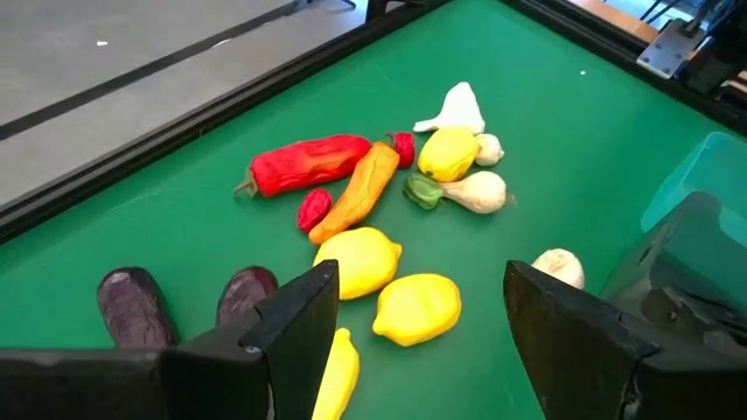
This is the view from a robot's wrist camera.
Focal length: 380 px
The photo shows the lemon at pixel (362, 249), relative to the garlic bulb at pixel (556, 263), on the left.
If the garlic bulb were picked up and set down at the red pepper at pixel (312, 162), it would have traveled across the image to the left.
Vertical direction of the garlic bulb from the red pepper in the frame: down
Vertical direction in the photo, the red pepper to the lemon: down.
